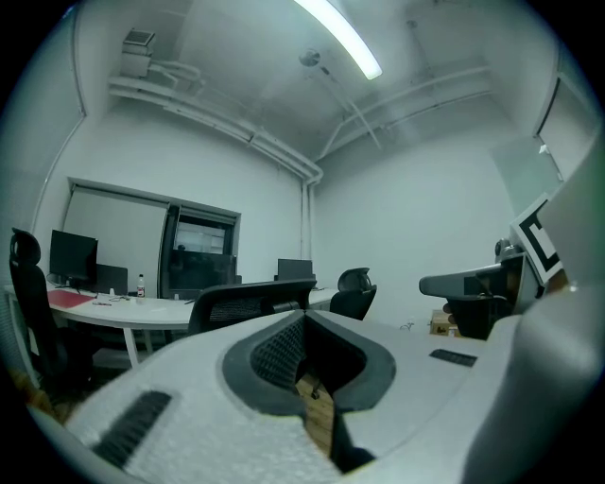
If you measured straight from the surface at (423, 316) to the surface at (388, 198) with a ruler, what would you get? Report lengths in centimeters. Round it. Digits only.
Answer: 179
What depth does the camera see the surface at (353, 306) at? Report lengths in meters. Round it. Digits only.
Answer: 0.94
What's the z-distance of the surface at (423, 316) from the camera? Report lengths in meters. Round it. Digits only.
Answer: 1.45
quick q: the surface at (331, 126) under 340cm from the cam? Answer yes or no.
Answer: Yes
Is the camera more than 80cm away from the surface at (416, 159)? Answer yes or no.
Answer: Yes
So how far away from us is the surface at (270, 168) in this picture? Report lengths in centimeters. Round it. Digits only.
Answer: 230
